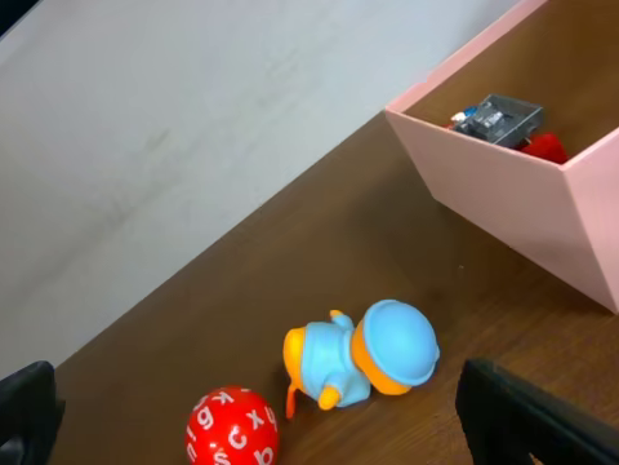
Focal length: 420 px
Suppose the picture is rotated 360 degrees. Which side of the gripper would the duck toy then be on, right or left?

right

After a horizontal flip of the picture, would the duck toy sit further to the left or right than the red ball?

left

